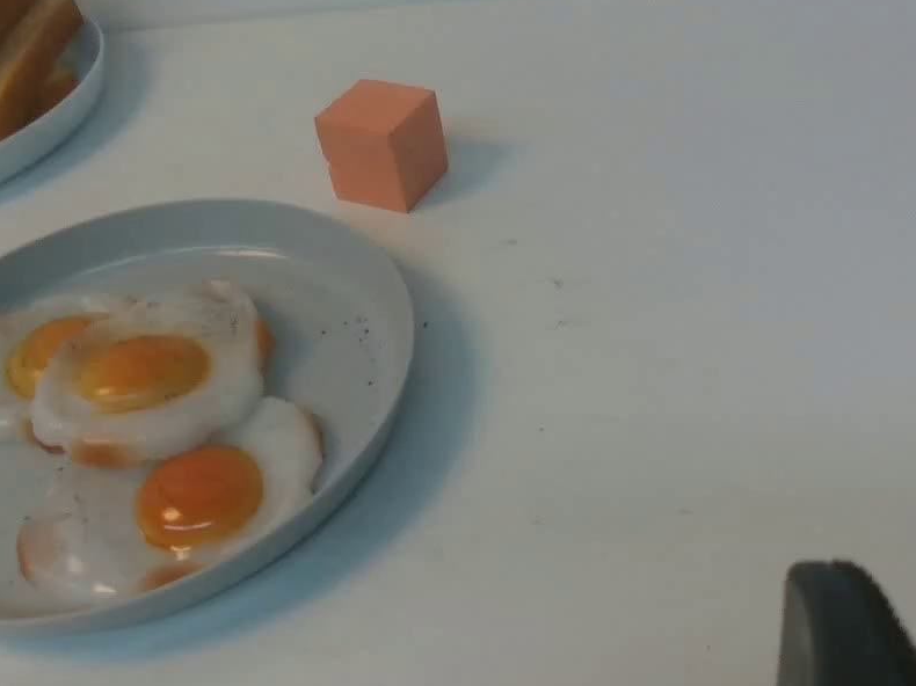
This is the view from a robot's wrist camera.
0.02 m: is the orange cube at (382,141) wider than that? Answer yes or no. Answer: yes
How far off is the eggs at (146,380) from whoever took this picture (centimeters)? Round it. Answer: 33 cm
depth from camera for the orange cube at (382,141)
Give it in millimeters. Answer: 392 mm
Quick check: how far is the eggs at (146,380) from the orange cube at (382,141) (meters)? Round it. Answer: 0.13 m
